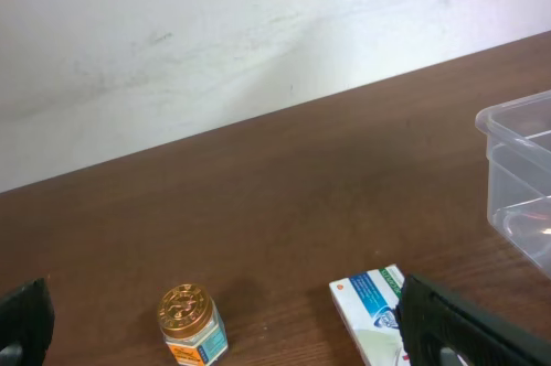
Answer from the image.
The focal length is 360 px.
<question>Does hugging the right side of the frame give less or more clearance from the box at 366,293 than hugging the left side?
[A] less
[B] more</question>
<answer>A</answer>
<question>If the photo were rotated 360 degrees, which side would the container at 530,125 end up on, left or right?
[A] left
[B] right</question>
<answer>B</answer>
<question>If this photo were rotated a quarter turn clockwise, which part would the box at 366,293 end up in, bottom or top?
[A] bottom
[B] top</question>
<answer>A</answer>
